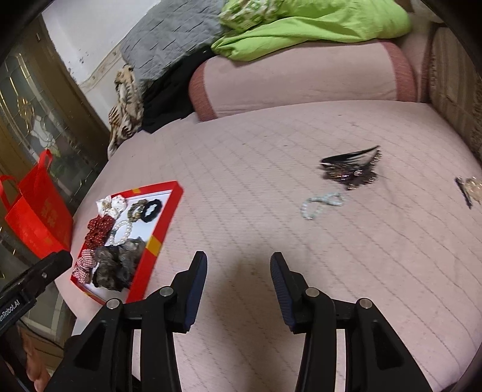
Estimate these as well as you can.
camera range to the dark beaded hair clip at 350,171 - 243 mm
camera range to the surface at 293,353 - 145 mm
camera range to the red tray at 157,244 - 285 mm
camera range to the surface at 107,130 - 1029 mm
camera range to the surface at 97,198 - 565 mm
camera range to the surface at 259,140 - 395 mm
